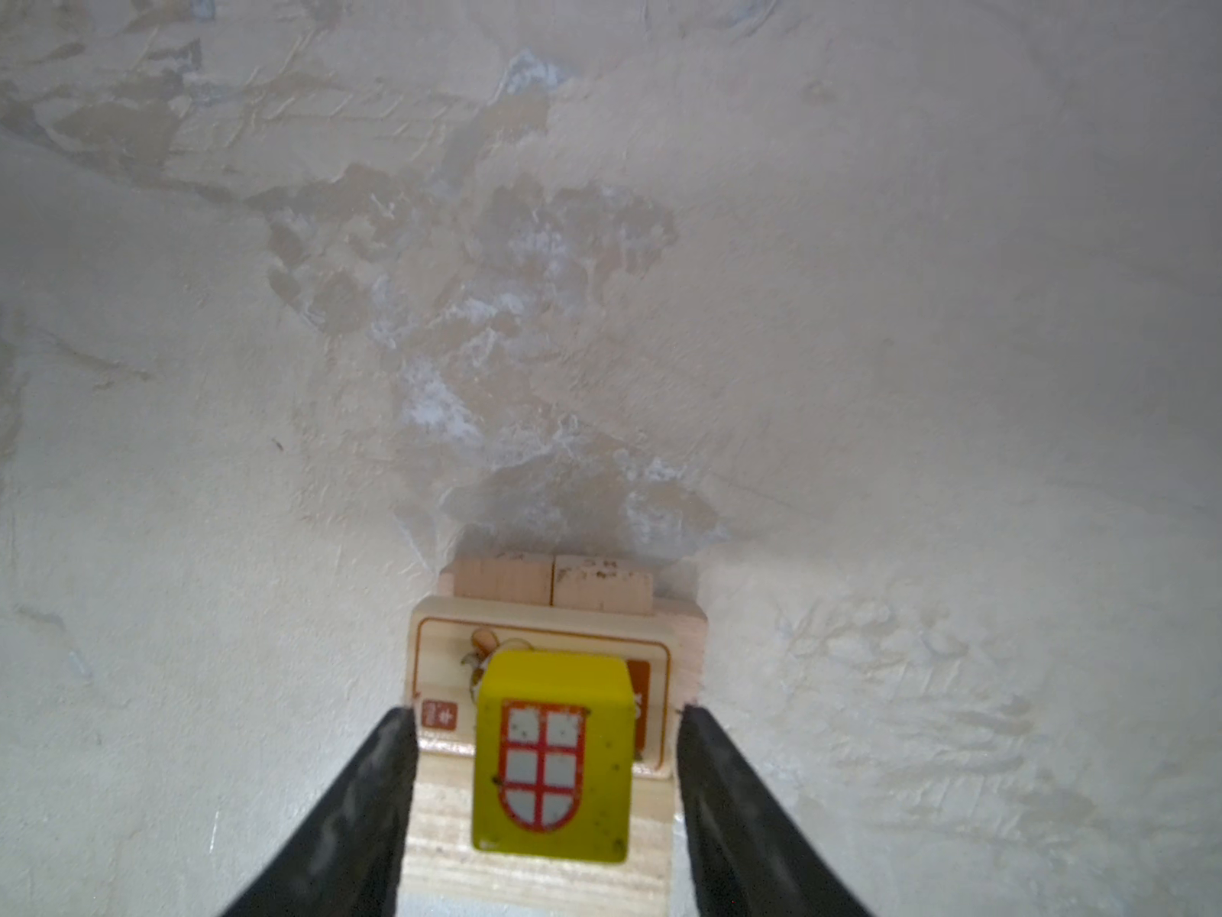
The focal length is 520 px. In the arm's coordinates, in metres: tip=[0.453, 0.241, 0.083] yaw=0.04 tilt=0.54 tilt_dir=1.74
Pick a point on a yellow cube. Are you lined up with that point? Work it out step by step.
Yellow cube: at (554, 714)
Going straight down, the gripper lands at: (542, 746)
Gap right in the image ≈ 0.001 m
Gap up in the image ≈ 0.006 m
Image right, in the arm's axes = (cos(yaw), sin(yaw)) = (cos(0.04), sin(0.04)) = (0.999, 0.040)
Image up, in the arm's axes = (-sin(yaw), cos(yaw)) = (-0.040, 0.999)
Move = gap right · image right + gap up · image up = 0.001 · (0.999, 0.040) + 0.006 · (-0.040, 0.999) = (0.001, 0.006) m
Target = tip + move = (0.453, 0.241) + (0.001, 0.006) = (0.454, 0.247) m
Distance to move = √(0.001² + 0.006²) = 0.006 m
Lined up (within 0.02 m)? 0.006 < 0.02, so yes
